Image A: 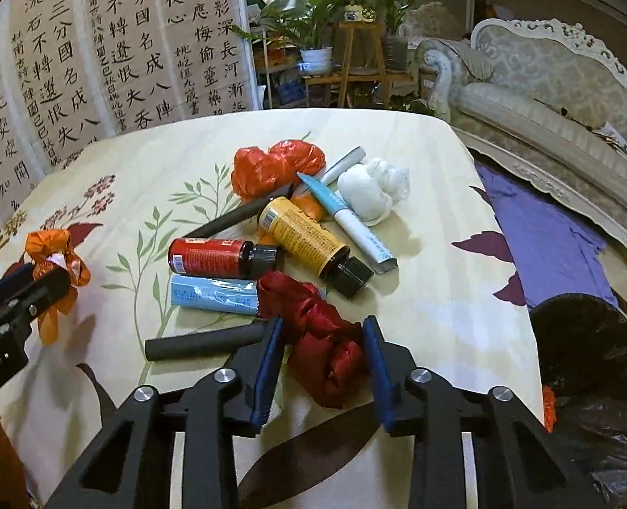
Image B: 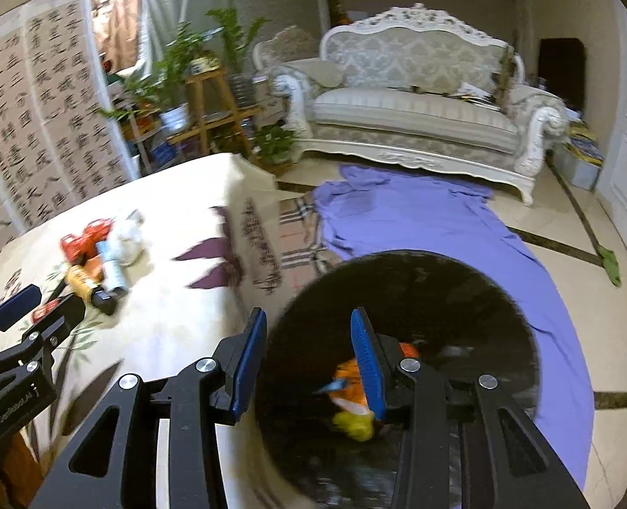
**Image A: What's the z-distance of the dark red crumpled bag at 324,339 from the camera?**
About 101mm

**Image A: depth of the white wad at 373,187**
About 160mm

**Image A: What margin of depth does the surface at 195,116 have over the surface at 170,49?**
About 244mm

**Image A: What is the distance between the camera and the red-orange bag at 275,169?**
About 178mm

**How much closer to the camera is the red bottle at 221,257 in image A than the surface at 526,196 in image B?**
1043mm

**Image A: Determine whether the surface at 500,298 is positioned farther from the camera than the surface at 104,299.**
No

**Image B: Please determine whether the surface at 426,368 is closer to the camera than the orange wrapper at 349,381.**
Yes

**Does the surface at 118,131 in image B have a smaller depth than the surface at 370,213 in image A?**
No

